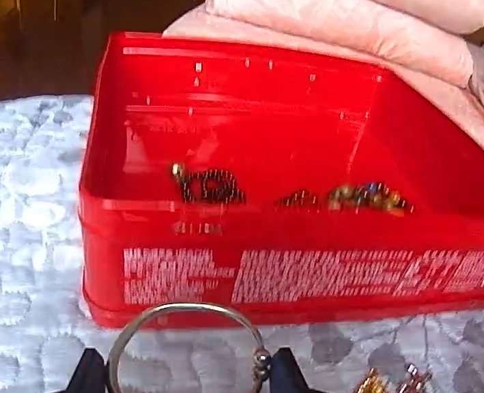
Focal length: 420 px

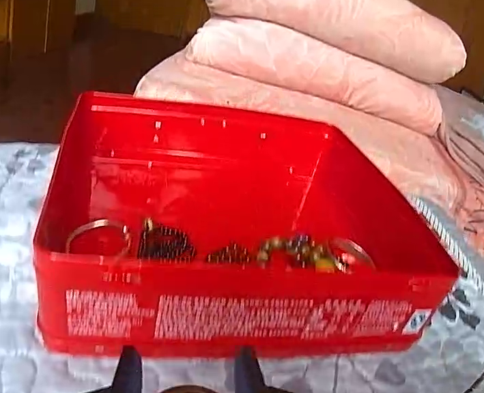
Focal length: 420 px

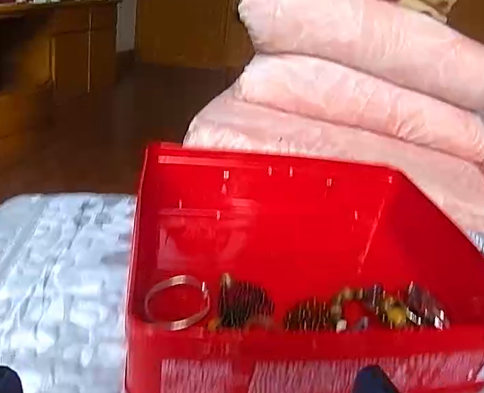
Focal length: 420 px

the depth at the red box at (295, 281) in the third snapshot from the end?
Roughly 0.172 m
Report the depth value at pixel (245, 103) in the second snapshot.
Roughly 0.832 m
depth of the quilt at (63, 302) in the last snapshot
Roughly 0.264 m
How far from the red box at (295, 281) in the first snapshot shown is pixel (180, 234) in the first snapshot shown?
Roughly 0.057 m
